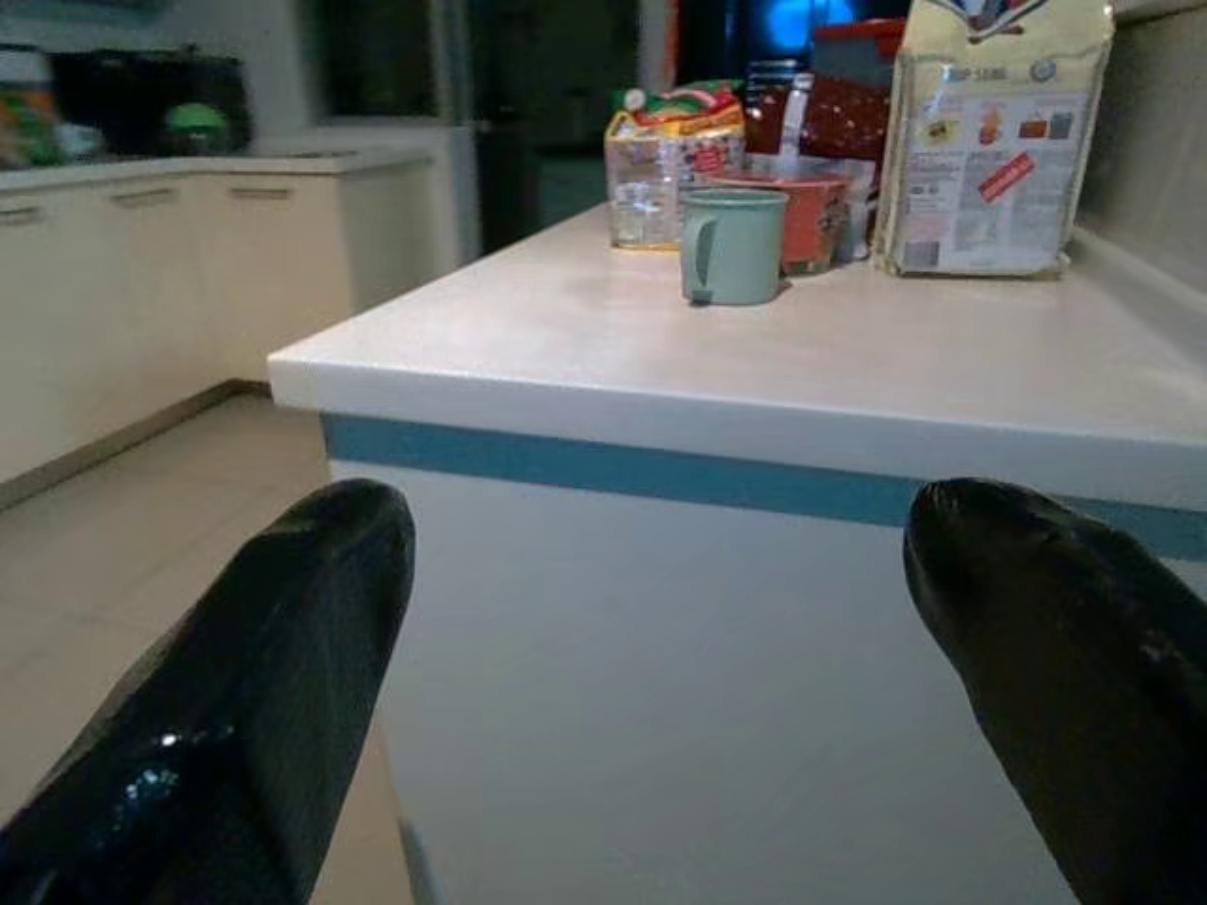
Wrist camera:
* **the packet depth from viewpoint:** 60.0 cm.
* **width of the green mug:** 7.6 cm.
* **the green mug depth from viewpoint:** 55.7 cm.
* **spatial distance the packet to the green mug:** 23.9 cm.
